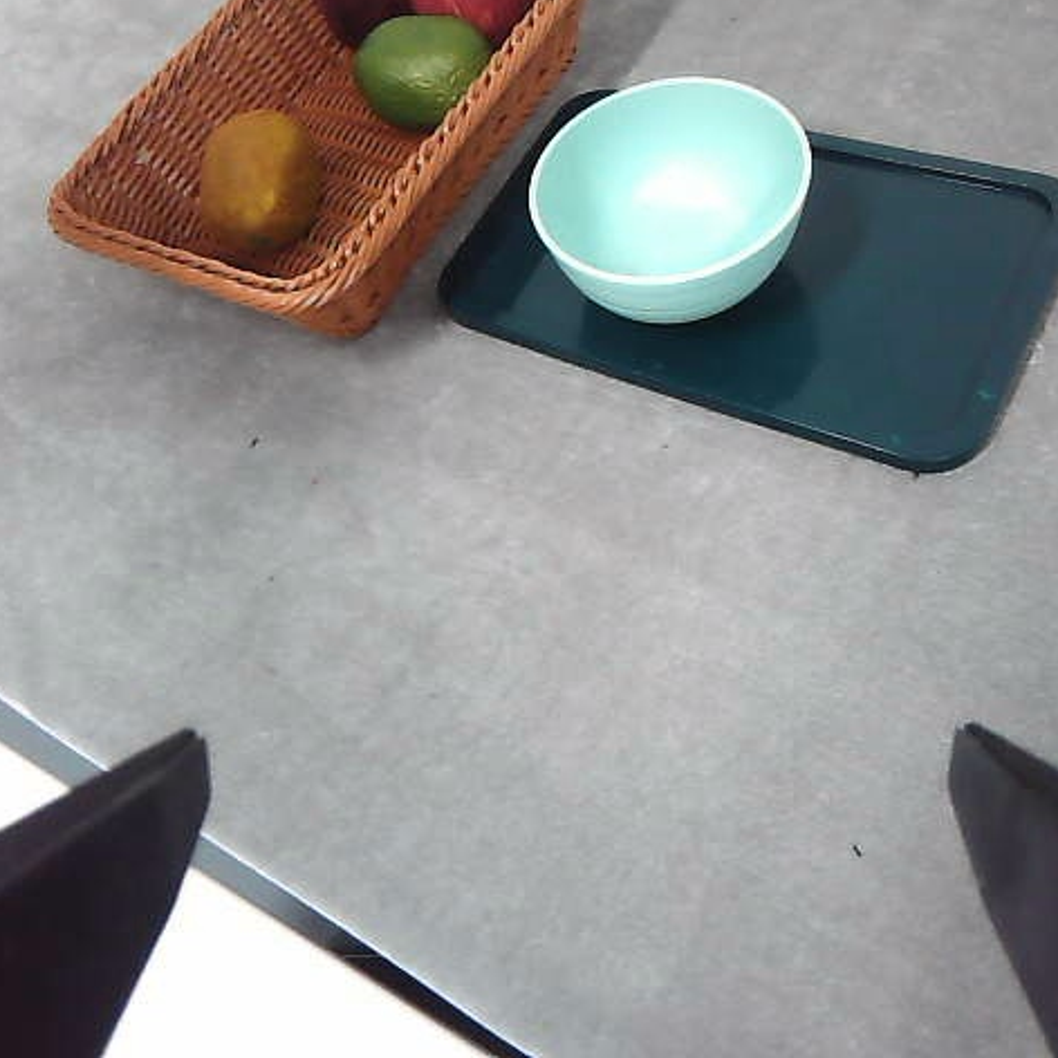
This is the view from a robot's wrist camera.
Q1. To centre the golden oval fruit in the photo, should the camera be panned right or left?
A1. Left

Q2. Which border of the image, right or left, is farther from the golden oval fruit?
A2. Right

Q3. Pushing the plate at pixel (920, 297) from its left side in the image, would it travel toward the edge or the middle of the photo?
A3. The edge

